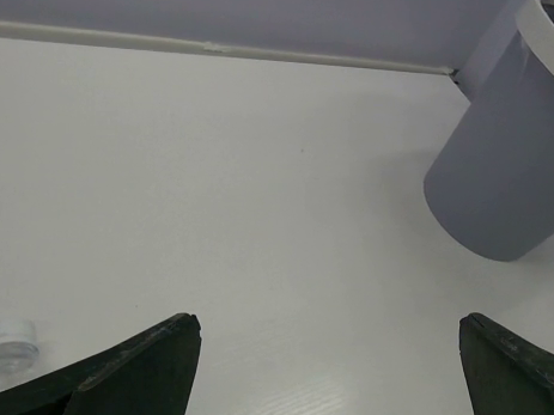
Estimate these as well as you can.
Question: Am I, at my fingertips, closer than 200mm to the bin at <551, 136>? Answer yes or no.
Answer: No.

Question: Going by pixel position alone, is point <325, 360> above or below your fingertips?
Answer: Below.

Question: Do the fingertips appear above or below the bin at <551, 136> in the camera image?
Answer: Below.

